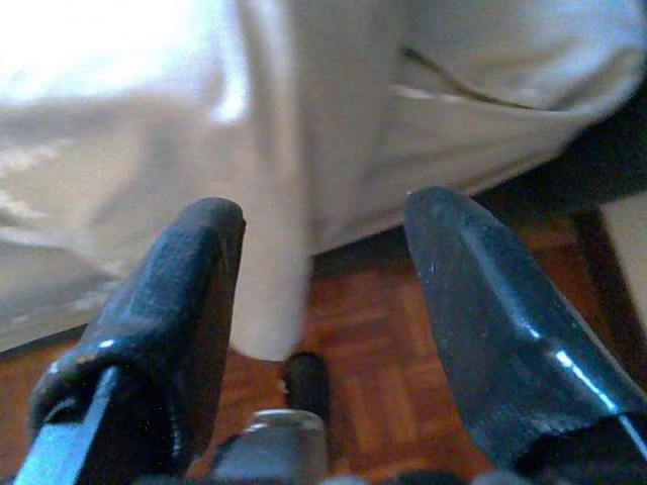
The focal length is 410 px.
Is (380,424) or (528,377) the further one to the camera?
(380,424)

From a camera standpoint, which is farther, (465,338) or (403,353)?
(403,353)

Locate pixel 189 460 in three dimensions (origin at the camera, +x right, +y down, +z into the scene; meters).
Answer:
(-0.021, 0.035, 0.064)

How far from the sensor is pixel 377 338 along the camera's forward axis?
0.732 meters

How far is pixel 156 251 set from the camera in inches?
2.66

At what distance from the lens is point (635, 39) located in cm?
25.4

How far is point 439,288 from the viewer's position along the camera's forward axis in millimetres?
81

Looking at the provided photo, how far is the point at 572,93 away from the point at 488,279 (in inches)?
10.56

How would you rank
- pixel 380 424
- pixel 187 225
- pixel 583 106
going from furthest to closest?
pixel 380 424
pixel 583 106
pixel 187 225

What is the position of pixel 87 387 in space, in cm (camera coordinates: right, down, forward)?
(-3.3, 2.1, 5.7)

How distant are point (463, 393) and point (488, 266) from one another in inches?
0.98

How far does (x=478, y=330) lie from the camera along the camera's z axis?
65mm

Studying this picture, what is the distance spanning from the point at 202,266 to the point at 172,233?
0.035 ft

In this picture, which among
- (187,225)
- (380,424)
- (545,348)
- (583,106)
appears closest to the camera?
(545,348)

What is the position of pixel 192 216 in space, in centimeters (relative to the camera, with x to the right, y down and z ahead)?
(-2.5, -0.4, 7.8)

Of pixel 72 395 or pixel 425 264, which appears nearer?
pixel 72 395

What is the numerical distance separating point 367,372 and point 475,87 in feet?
1.890

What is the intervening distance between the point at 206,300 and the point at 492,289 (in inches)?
1.74

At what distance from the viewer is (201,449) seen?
68 mm

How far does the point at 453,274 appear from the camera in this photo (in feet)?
0.242

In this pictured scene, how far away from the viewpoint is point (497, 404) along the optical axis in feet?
0.203

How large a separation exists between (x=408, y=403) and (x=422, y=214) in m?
0.703

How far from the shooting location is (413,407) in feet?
2.341
